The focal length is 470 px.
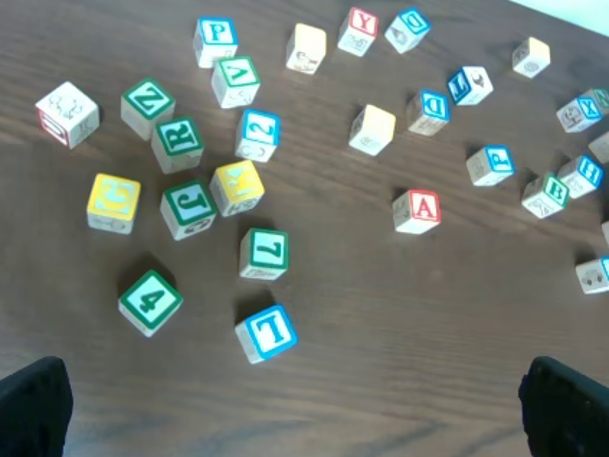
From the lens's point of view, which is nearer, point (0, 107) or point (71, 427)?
point (71, 427)

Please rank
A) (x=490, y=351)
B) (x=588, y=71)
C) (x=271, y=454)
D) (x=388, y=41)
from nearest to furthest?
1. (x=271, y=454)
2. (x=490, y=351)
3. (x=388, y=41)
4. (x=588, y=71)

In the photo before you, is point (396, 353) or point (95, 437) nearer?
point (95, 437)

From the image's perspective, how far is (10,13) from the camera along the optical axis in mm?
371

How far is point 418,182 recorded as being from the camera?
0.461 metres

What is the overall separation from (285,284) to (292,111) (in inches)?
6.54

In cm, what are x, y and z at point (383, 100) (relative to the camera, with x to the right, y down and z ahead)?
(8.1, -13.2, 48.2)

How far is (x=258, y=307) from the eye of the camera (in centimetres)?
36.1

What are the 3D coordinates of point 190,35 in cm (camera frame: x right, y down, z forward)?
(-10.6, -17.9, 42.7)

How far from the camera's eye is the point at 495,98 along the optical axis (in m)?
0.547

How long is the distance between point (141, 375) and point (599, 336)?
437 mm

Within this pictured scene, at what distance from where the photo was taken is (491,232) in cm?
47.2

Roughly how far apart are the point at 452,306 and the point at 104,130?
13.10 inches

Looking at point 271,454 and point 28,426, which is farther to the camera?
point 271,454

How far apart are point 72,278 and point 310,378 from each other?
0.613 feet

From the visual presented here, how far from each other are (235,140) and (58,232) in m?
0.160

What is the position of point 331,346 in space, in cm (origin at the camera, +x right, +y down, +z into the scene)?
(2.1, 9.3, 37.2)

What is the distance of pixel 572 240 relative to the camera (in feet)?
1.672

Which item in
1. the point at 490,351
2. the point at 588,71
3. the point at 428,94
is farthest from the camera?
the point at 588,71

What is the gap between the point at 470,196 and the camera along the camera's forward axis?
0.479 m

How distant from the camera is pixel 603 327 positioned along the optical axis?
1.578 feet

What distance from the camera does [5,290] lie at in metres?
0.303

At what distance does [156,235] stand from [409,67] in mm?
334
